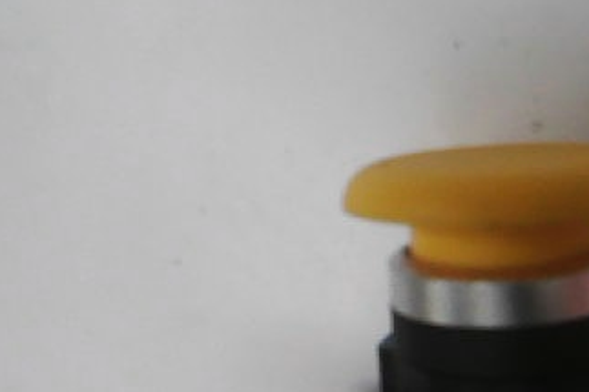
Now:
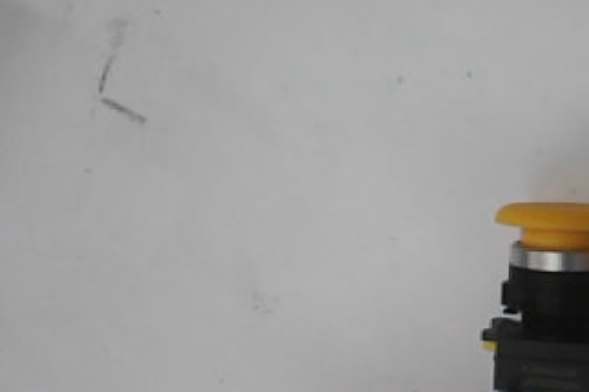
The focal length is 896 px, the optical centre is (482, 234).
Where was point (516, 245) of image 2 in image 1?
[403, 261]
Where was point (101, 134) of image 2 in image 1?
out of view
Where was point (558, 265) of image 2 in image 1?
[505, 312]
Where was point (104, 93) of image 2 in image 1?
out of view
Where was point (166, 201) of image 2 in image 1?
out of view
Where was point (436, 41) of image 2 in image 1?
out of view
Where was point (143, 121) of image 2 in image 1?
out of view
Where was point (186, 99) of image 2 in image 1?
out of view
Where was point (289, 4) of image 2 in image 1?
out of view
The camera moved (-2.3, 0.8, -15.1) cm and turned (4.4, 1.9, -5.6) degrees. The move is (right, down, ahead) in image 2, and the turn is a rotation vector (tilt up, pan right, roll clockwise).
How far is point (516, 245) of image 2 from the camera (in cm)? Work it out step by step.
Same point in image 1: (403, 261)
Lens distortion: small
Corrected for the turn = (403, 261) rotated by (-4.4, -1.9, 5.6) degrees = (367, 321)
Parallax in x = 367 − 516 = -149 px
Pixels from centre = 367 − 482 = -115 px
Depth = (focal length × move right − pixels from centre × move ahead) ÷ parallax = (896 × (-2.3) − (-115) × (-15.1)) ÷ (-149) = (-2060.8 − 1736.5) ÷ (-149) = -3797.3 ÷ (-149) = 25.5 cm
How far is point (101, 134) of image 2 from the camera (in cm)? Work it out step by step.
Same point in image 1: out of view, so can't triangulate
Depth by eye ≈ 30.2 cm
